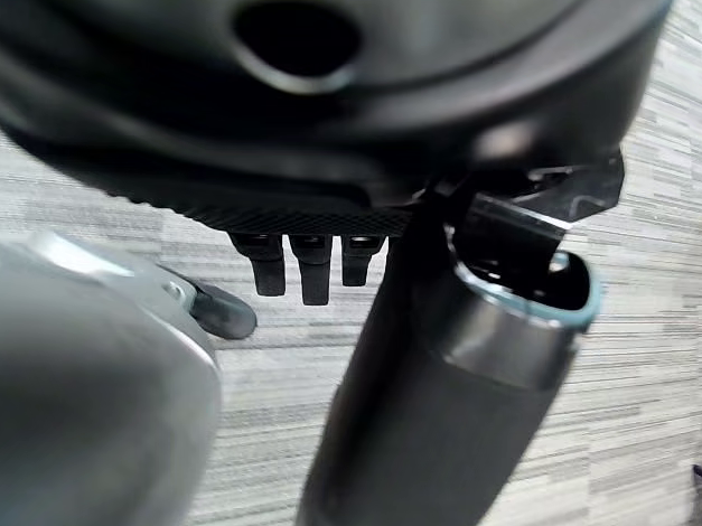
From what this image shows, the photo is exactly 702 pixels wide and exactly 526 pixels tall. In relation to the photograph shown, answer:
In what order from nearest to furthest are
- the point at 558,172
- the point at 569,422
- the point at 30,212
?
the point at 558,172 → the point at 30,212 → the point at 569,422

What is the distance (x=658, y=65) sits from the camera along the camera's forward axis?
78.3cm

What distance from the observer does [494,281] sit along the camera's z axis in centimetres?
6.7

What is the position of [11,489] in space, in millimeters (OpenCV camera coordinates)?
(-147, 98, 146)

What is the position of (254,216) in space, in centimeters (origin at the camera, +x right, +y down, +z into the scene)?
(-2.1, -1.0, 7.5)

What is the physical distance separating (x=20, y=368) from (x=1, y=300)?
4.2cm

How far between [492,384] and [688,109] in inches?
46.29

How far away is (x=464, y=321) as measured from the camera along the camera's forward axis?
0.06 m

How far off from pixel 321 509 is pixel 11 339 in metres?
0.18

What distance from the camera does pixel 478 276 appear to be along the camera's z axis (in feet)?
0.22

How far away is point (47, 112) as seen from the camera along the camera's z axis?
0.05 metres

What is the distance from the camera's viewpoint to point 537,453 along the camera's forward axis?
0.75 metres

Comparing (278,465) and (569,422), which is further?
(569,422)

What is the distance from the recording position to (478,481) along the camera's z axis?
71 millimetres

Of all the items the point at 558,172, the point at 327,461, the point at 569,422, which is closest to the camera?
the point at 558,172

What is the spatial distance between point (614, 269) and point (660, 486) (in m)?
0.64

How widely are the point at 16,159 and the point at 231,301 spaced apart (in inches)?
13.53

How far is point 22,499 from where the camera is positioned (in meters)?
0.15

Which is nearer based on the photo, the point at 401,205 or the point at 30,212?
the point at 401,205

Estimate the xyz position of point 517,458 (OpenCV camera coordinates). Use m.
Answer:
(0.036, 0.042, 0.070)

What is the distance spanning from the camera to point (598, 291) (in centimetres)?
6.4

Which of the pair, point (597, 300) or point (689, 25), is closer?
point (597, 300)

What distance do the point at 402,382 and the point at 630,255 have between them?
983 mm
